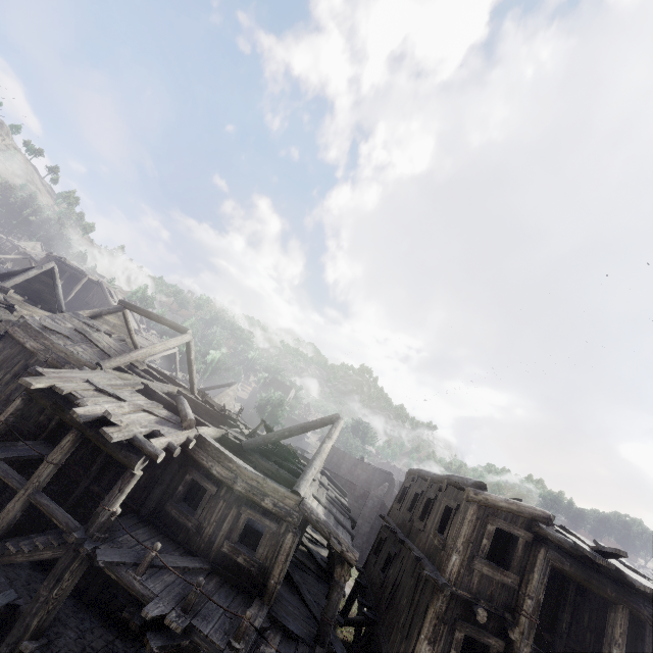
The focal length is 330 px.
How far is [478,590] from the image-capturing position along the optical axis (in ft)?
30.3

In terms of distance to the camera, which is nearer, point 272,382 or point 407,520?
point 407,520

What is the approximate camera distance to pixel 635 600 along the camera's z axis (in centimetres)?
895

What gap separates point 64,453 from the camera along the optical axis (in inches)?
380

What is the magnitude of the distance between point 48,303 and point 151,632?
25149 millimetres

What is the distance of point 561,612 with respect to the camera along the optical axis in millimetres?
10562

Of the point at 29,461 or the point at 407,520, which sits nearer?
the point at 29,461

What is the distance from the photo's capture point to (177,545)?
34.6 ft

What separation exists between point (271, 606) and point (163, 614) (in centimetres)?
352

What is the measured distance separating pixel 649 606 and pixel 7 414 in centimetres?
1934

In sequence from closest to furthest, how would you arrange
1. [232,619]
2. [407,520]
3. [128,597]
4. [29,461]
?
[232,619] < [128,597] < [29,461] < [407,520]

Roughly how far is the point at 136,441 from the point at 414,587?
32.1 feet

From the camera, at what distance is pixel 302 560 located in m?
14.3

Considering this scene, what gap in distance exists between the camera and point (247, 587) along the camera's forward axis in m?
10.1

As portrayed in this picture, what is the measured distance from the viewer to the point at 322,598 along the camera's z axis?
41.3 ft

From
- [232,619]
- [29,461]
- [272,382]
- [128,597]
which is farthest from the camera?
[272,382]

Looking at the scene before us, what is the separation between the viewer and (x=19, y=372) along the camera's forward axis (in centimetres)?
1290

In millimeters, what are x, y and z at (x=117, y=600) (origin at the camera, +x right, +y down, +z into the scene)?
(-6441, 8456, 10078)

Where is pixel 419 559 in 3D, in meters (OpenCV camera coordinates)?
(3.13, 7.80, 10.93)

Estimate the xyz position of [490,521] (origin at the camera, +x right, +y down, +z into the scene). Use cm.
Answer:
(492, 587, 980)

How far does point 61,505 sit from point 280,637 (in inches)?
330

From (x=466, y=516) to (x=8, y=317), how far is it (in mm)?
24789

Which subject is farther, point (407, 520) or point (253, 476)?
point (407, 520)
